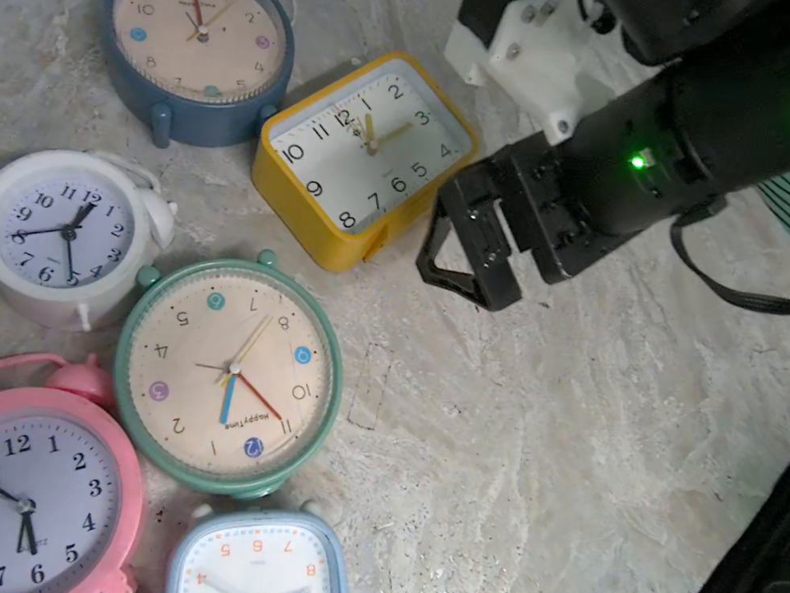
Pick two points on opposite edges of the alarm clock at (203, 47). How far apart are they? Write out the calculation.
Physical span: about 12.4 cm
Edges: (105, 49), (293, 46)
Apparent span = sqrt((293 - 105)^2 + (49 - 46)^2) = 188 px
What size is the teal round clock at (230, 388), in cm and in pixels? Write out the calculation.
Physical span: about 12.7 cm
Edges: (212, 261), (246, 497)
Apparent span = sqrt((246 - 212)^2 + (497 - 261)^2) = 238 px
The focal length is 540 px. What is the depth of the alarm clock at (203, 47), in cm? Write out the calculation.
Distance from the camera = focal length * physical span / apparent span = 540 * 12.4 / 188 = 35.6 cm
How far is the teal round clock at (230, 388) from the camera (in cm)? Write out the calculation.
Distance from the camera = focal length * physical span / apparent span = 540 * 12.7 / 238 = 28.8 cm
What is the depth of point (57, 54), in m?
0.363
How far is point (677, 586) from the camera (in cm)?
37.0
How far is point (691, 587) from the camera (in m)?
0.373
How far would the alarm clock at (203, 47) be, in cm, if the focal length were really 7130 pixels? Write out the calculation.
Distance from the camera = focal length * physical span / apparent span = 7130 * 12.4 / 188 = 470.3 cm
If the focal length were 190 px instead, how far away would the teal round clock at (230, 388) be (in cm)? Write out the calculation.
Distance from the camera = focal length * physical span / apparent span = 190 * 12.7 / 238 = 10.1 cm
